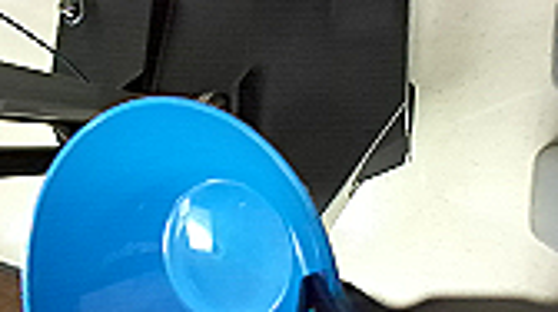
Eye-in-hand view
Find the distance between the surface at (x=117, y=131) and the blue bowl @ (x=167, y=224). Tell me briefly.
Around 7.3 centimeters, point to point.

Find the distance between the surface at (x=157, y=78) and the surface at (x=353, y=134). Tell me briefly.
Around 35.5 centimeters, point to point.

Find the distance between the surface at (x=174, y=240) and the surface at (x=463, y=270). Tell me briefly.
Around 65.3 centimeters, point to point.

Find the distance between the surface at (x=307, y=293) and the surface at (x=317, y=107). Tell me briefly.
Around 31.9 centimeters, point to point.

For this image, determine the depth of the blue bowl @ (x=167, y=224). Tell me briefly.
Approximately 20.0 centimeters.

